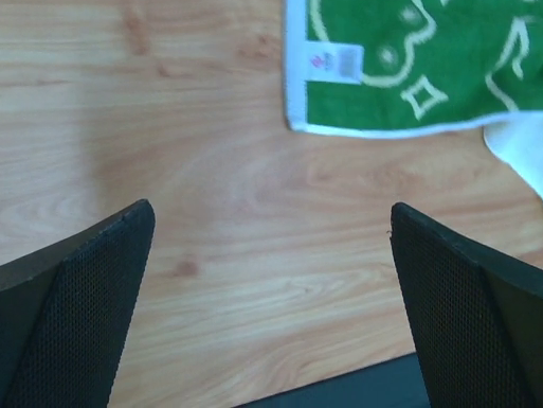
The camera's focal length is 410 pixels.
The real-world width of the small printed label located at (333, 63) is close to 3 centimeters.
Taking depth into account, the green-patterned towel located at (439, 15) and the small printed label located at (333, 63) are 11 centimeters apart.
